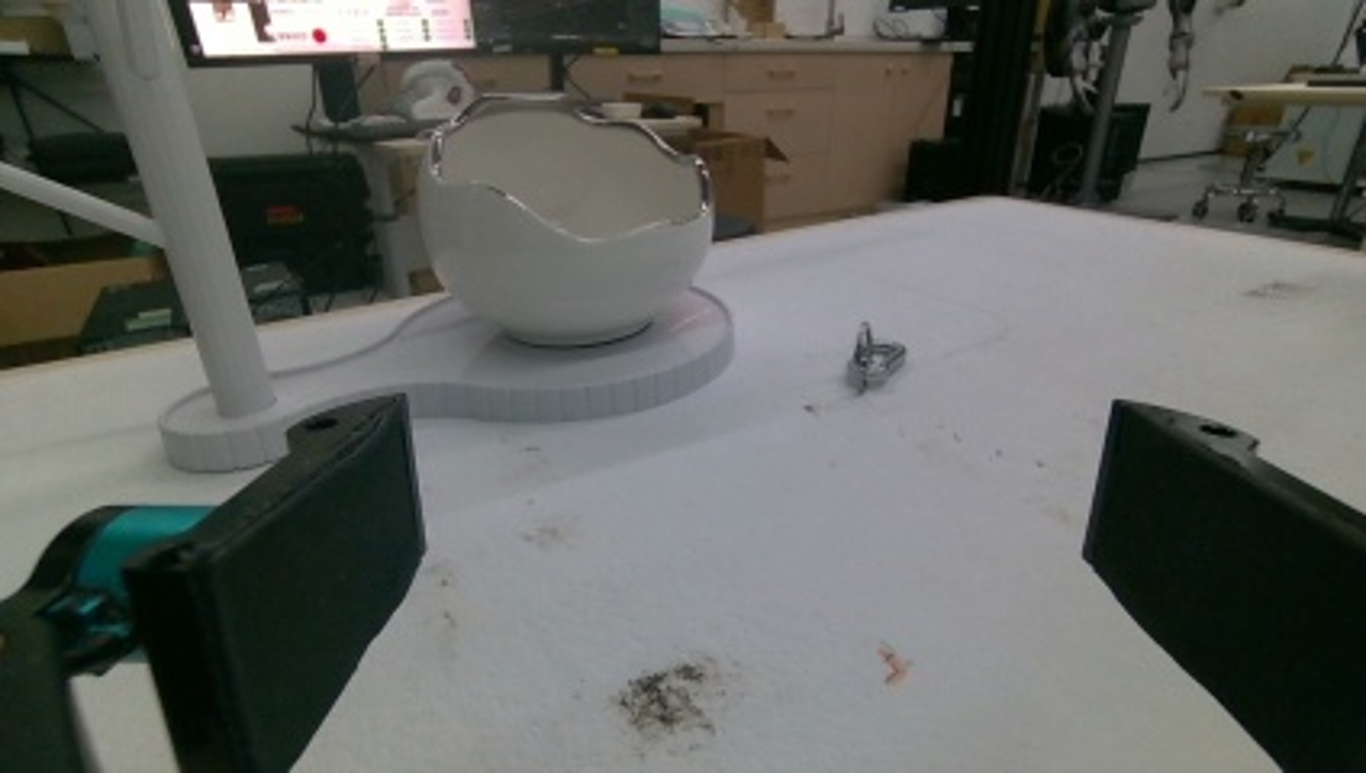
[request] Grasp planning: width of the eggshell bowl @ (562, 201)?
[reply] Around 0.123 m
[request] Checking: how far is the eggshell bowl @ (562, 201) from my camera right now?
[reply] Around 0.371 m
